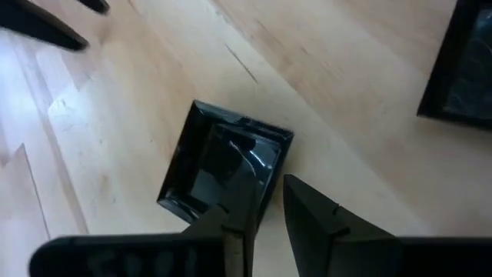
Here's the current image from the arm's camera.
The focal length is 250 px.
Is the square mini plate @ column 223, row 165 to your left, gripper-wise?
Yep.
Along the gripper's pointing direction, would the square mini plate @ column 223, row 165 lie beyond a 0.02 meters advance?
Yep.
